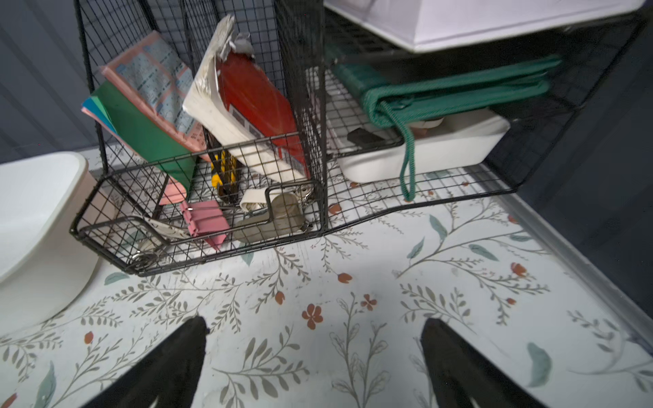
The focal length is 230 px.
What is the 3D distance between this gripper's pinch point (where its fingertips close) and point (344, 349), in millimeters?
90

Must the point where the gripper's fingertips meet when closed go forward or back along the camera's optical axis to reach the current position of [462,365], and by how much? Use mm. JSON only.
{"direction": "back", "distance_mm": 24}

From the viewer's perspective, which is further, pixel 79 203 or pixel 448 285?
pixel 79 203

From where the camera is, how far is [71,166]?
9.62 inches

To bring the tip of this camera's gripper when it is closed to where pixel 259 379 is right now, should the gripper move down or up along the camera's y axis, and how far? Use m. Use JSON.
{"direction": "down", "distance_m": 0.066}

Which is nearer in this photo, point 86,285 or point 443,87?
point 443,87

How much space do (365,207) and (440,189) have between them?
0.09 meters

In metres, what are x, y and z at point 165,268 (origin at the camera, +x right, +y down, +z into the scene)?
(-0.142, 0.059, 0.215)

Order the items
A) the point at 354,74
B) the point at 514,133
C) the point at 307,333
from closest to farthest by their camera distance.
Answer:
1. the point at 307,333
2. the point at 354,74
3. the point at 514,133

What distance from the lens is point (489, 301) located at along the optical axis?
0.596 ft

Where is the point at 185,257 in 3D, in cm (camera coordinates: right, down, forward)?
(-13.0, 5.2, 22.5)

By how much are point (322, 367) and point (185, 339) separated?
0.11 meters

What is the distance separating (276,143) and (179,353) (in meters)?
0.20

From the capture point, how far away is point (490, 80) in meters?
0.18

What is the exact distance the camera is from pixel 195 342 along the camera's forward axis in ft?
0.29

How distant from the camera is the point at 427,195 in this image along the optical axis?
0.26m

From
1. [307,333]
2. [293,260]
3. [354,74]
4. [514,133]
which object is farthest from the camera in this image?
[514,133]

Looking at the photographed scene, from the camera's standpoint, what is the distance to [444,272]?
0.20 m

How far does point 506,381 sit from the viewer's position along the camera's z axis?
0.06 metres

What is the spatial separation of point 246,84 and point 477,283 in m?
0.30

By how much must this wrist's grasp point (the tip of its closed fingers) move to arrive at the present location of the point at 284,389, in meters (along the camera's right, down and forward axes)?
(-0.023, 0.068, 0.059)

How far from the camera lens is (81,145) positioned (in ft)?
1.31

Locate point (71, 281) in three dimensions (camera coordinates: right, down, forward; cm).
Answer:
(-21.3, 6.6, 19.8)

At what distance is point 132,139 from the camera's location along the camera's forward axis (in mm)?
223

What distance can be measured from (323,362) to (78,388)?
0.575 ft

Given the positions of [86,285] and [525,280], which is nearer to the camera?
[525,280]

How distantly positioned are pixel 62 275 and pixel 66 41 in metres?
0.32
